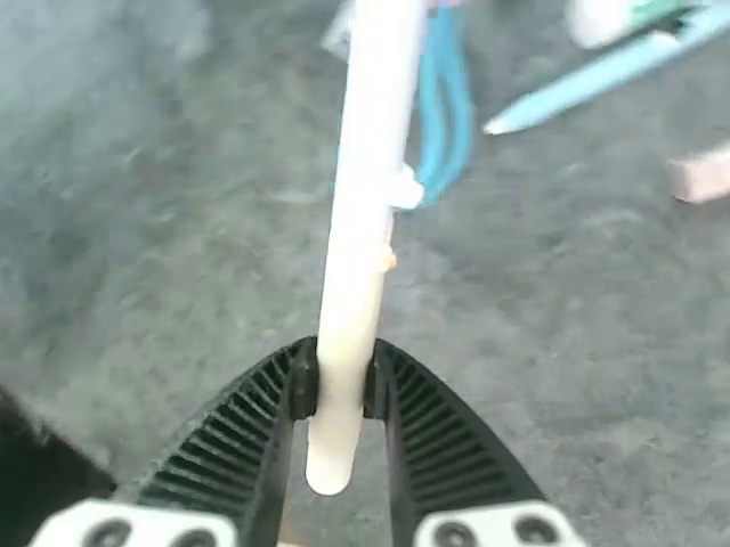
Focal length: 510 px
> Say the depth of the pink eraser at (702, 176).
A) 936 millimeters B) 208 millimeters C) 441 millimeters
B) 208 millimeters
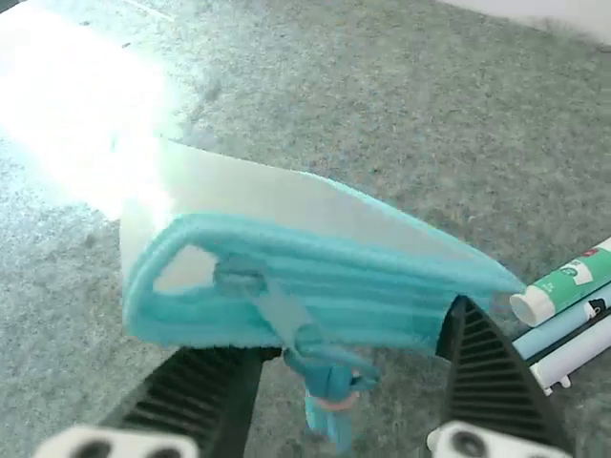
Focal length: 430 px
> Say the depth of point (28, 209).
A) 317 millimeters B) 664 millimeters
A) 317 millimeters
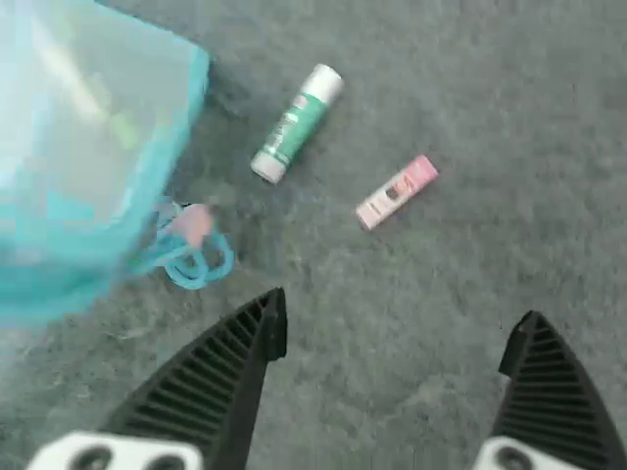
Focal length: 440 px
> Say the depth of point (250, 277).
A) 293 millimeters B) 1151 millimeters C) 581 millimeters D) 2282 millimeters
A) 293 millimeters
